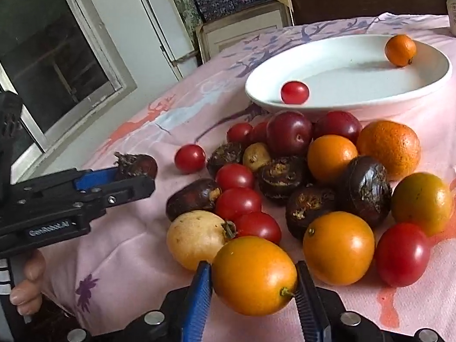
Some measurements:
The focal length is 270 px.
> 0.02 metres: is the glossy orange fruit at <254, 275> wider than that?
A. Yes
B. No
A
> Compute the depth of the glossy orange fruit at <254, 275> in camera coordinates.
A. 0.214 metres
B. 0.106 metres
B
